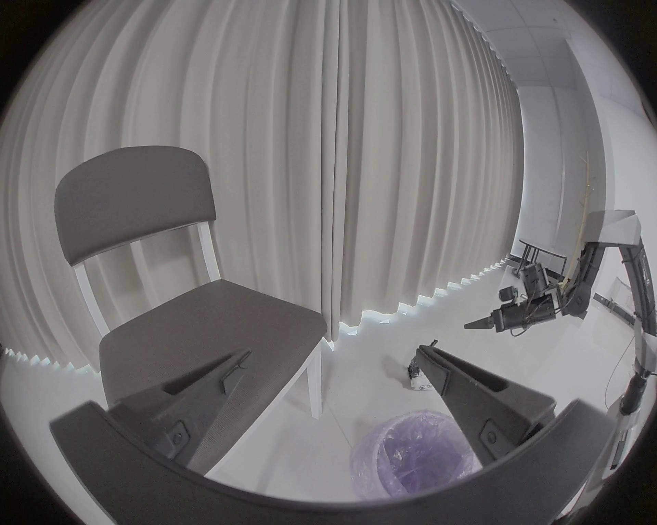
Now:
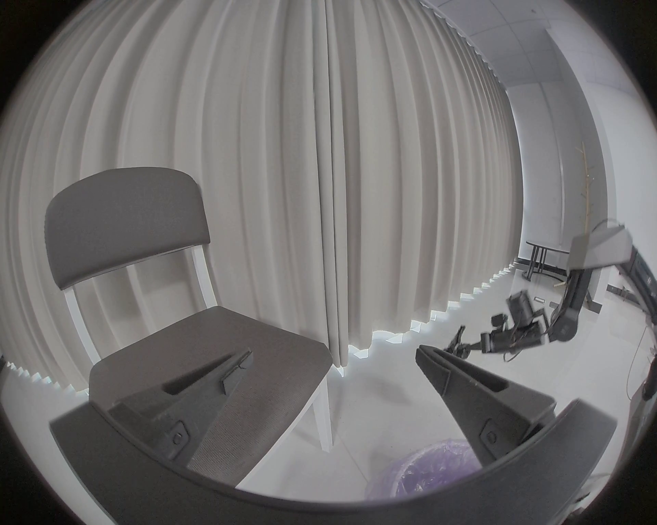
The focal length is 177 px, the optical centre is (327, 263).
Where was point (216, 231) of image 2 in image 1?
[221, 209]
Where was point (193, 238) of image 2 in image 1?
[201, 214]
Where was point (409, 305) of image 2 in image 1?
[398, 288]
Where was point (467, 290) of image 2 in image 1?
[455, 279]
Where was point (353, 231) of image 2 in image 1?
[350, 214]
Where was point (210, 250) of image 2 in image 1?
[216, 227]
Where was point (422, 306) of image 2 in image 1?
[410, 290]
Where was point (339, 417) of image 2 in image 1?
[328, 387]
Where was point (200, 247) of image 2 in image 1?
[206, 223]
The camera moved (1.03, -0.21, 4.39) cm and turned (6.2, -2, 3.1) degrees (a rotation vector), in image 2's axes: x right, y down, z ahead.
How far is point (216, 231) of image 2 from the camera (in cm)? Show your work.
In image 1: (221, 209)
Lens distortion: too large to triangulate
Depth ~ 46.1 cm
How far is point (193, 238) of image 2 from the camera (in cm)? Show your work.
In image 1: (201, 214)
Lens distortion: too large to triangulate
Depth ~ 37.5 cm
